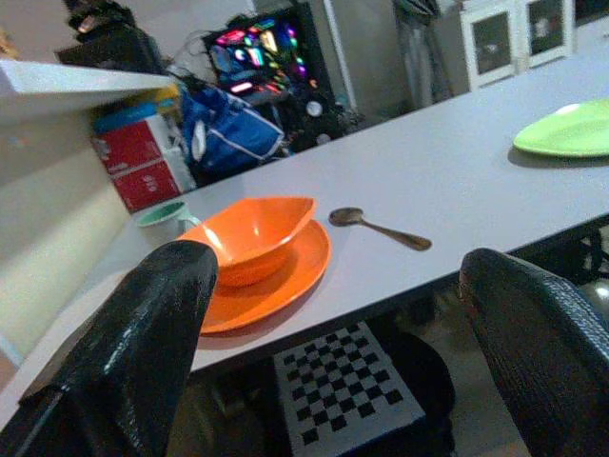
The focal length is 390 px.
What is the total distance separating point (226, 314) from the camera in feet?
1.345

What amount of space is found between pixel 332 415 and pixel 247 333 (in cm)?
54.9

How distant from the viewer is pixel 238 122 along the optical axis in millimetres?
1101

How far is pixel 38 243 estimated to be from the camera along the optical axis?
2.105 feet

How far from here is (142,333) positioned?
0.064 m

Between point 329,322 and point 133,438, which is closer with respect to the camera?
point 133,438

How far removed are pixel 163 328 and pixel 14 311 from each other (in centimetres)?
61.5

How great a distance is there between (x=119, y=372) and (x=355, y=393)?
87.6cm

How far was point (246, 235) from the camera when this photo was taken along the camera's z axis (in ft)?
1.690

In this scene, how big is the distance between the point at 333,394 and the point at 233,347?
1.913ft

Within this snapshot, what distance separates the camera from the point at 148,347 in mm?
66

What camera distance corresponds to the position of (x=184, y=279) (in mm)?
81

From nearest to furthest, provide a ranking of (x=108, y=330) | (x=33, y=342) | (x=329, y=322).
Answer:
(x=108, y=330) < (x=329, y=322) < (x=33, y=342)

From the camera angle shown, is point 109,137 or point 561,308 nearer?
point 561,308

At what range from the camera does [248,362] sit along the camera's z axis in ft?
1.170

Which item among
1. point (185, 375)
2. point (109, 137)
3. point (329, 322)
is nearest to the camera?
point (185, 375)

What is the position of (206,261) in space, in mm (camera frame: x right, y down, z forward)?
(-26, 9, 96)

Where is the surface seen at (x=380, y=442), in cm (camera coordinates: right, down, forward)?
(13.5, 42.0, 75.4)

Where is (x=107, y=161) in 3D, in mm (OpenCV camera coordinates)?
(-514, -164, 977)

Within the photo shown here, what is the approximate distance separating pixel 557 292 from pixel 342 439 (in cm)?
81.2

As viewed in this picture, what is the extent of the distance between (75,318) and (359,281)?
409 millimetres

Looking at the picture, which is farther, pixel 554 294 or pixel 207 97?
pixel 207 97

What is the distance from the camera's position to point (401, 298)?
0.365m
